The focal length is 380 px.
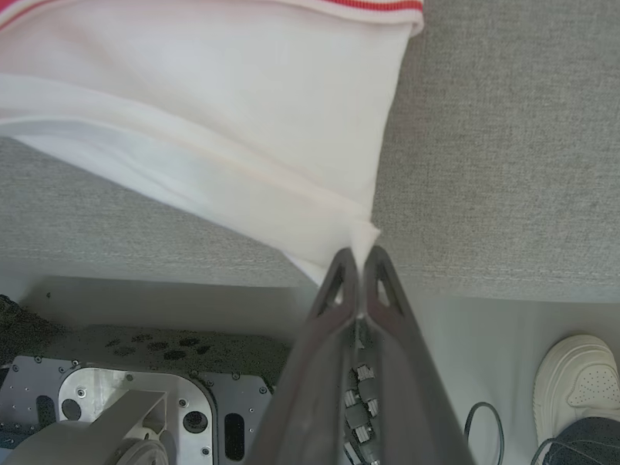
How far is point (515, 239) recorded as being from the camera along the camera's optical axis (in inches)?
5.67

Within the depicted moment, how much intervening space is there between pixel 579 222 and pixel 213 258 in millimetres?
153

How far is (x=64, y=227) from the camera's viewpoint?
0.179 metres

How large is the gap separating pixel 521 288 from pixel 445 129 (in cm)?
7.6

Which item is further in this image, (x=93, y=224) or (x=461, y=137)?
(x=93, y=224)

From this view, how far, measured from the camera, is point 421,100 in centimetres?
13.5

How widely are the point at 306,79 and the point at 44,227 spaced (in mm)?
133

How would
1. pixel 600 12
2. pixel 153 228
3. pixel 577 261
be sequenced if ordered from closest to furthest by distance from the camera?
pixel 600 12, pixel 577 261, pixel 153 228

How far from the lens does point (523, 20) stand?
12.2 cm

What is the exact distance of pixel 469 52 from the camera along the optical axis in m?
0.128

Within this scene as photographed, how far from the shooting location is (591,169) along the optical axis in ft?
0.429

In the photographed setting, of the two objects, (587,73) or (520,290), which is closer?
(587,73)

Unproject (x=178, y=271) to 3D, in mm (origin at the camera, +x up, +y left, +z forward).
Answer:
(-17, 57, 178)

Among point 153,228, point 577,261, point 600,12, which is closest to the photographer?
point 600,12

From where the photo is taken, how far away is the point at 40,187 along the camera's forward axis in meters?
0.176

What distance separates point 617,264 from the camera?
14.2 cm

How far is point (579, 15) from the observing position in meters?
0.119

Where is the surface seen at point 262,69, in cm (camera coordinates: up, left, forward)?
(5.7, 1.6, 13.3)

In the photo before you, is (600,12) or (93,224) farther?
(93,224)

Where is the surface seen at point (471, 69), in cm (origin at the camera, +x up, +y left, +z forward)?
(6.0, -5.9, 12.9)

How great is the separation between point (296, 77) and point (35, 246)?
0.140 meters

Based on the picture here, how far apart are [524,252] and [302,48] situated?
0.117 meters

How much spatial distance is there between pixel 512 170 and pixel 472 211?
0.022 meters
